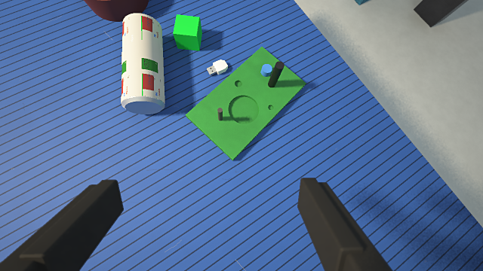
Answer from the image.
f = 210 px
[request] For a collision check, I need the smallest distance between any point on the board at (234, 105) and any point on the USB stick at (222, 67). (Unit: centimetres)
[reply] Approx. 1.3 cm.
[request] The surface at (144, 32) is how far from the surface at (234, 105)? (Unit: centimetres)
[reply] Approx. 15.5 cm.
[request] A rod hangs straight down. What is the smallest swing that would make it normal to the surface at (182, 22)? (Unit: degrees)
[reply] Approx. 0°.
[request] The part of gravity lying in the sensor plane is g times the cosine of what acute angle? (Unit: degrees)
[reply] Approx. 74°.
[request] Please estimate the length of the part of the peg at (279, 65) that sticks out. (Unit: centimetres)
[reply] Approx. 5.1 cm.
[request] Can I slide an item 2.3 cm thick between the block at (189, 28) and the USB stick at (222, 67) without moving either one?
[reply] Yes.
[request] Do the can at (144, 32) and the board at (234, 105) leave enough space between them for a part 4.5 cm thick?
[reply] No.
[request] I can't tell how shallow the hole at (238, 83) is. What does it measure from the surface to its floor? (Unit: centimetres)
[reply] Approx. 0.4 cm.
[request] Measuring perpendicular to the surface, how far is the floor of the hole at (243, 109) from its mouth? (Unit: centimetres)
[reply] Approx. 0.5 cm.
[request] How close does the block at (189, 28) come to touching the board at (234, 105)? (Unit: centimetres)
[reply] Approx. 6.8 cm.
